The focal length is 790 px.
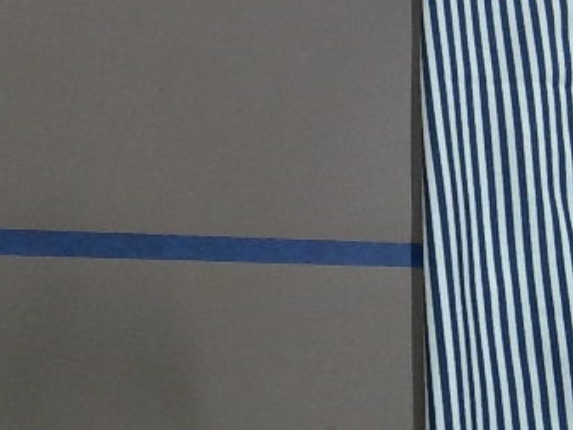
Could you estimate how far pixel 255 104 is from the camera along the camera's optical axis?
0.325 meters

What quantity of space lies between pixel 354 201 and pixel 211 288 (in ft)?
0.220

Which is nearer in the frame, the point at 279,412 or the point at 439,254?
the point at 279,412

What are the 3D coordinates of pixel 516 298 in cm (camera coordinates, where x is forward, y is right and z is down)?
(30.9, 9.1, 3.3)

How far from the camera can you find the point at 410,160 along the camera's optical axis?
325 millimetres

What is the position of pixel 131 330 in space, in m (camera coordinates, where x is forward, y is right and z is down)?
(0.290, -0.057, 0.042)

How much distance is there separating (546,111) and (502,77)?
0.078ft

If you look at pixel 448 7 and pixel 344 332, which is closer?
pixel 344 332

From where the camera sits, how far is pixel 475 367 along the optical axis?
0.979 feet

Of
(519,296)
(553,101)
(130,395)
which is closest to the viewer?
(130,395)

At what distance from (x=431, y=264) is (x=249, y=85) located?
4.08 inches

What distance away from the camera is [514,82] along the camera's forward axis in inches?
13.38

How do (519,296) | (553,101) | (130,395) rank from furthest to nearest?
(553,101)
(519,296)
(130,395)

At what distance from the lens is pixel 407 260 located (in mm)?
311

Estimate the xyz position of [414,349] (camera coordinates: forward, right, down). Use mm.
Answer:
(299, 49, 51)

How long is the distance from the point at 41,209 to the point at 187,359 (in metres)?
0.079

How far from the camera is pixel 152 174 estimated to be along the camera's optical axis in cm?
31.1

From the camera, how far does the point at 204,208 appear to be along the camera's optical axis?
0.309m

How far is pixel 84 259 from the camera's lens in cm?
29.7

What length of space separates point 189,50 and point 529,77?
145 millimetres

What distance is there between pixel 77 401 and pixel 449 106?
189 millimetres

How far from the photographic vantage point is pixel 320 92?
1.085 feet
